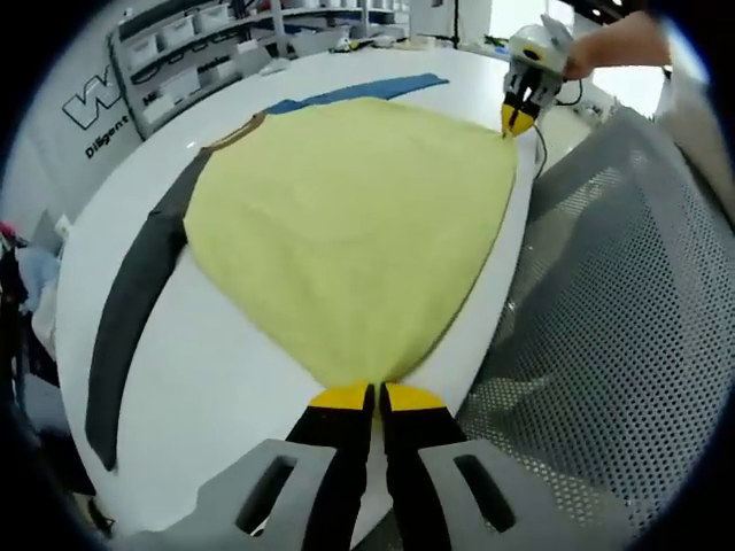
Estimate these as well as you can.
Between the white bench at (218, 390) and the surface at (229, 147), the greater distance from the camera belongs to the surface at (229, 147).
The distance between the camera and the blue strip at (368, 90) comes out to 38.8 cm.
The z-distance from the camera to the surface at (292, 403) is 12.6 cm.
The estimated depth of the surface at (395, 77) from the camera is 45.1 cm.
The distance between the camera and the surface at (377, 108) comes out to 31.5 cm.
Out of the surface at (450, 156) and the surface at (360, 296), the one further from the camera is the surface at (450, 156).
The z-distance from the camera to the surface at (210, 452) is 10.3 cm.
